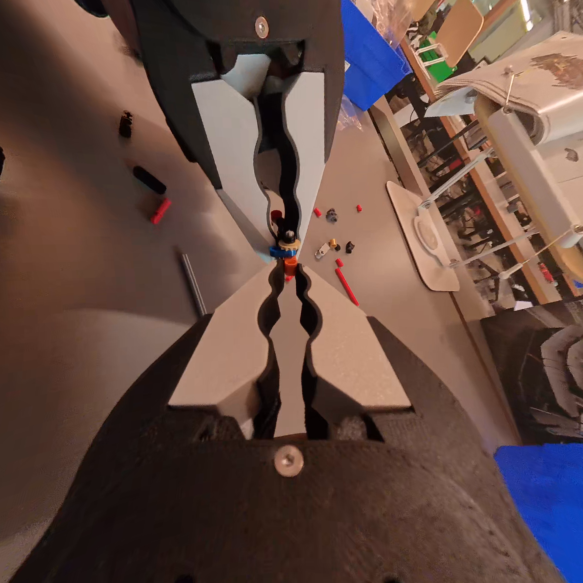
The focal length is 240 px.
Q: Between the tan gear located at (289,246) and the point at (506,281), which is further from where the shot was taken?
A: That's the point at (506,281).
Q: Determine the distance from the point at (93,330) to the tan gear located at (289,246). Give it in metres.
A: That's roughly 0.12 metres.
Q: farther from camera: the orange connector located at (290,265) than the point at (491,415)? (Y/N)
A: N
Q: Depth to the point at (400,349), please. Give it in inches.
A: That's 3 inches.
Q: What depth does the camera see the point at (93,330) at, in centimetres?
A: 13 centimetres or so.
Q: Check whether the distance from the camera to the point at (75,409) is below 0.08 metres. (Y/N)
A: N
